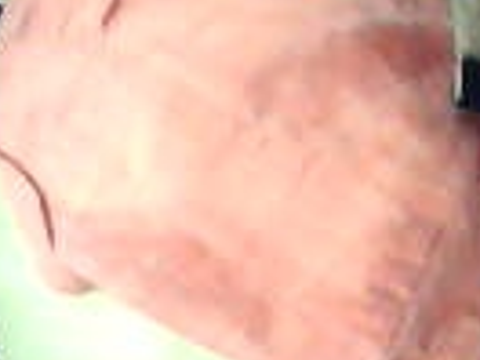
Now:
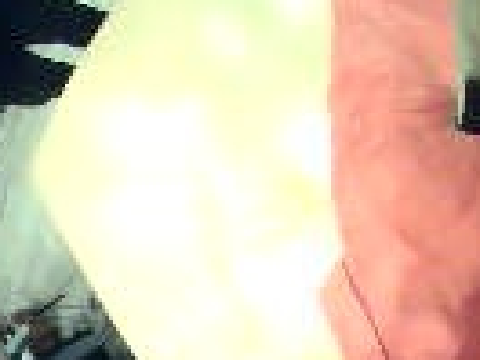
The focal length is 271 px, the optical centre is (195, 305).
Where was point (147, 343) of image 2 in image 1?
out of view
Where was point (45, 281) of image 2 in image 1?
hidden
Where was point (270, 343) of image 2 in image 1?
[34, 292]
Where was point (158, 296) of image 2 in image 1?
out of view
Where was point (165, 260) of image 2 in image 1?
out of view
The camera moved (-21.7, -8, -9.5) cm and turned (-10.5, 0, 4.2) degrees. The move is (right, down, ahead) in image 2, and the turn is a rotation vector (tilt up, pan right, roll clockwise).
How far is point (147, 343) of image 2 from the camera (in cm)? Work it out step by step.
Same point in image 1: out of view, so can't triangulate
Depth ≈ 42.2 cm
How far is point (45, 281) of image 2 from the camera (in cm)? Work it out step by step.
Same point in image 1: hidden, so can't triangulate
Depth ≈ 225.2 cm
